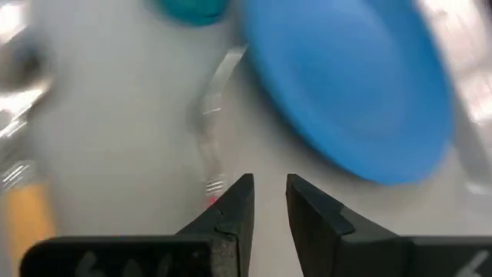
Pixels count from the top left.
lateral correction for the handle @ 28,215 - left
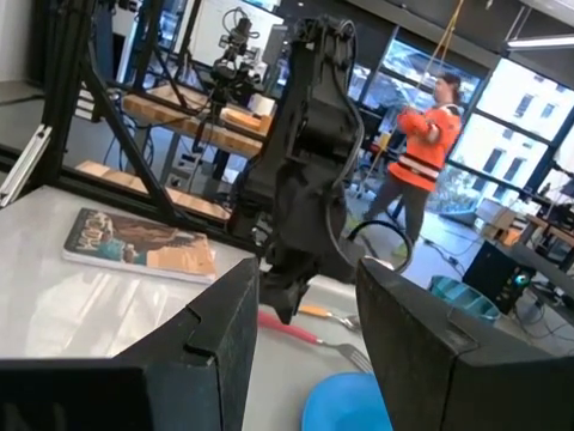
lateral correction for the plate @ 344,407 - right
